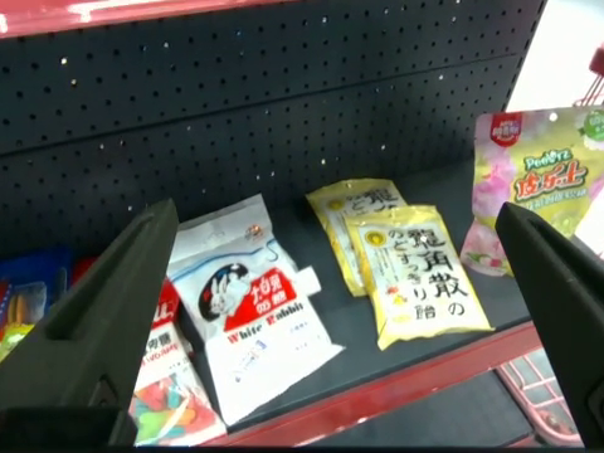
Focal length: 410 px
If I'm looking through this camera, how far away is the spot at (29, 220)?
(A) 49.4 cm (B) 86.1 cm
(A)
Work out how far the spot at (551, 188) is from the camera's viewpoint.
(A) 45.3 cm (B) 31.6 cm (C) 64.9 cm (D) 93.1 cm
(A)
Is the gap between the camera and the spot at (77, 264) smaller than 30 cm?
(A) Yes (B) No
(B)
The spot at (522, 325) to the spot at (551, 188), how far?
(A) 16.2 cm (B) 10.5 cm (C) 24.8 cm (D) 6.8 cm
(A)
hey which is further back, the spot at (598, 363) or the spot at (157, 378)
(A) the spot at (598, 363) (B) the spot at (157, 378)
(B)
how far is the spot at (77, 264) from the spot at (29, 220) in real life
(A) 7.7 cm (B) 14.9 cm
(A)
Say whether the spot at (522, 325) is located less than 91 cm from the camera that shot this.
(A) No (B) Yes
(B)
